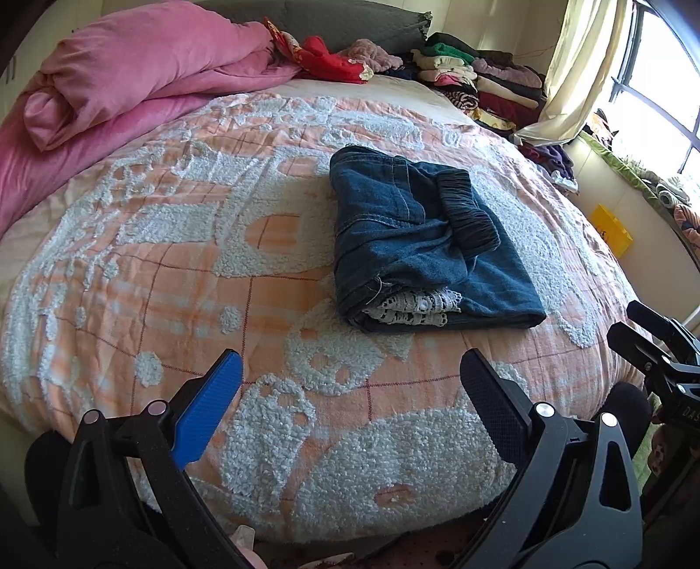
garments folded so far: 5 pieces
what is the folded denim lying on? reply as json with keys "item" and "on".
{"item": "folded denim", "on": "bed"}
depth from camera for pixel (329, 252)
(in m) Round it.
0.22 m
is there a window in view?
yes, there's a window on the right side.
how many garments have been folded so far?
5 pieces have been folded so far.
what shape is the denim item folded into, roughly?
roughly a rectangle
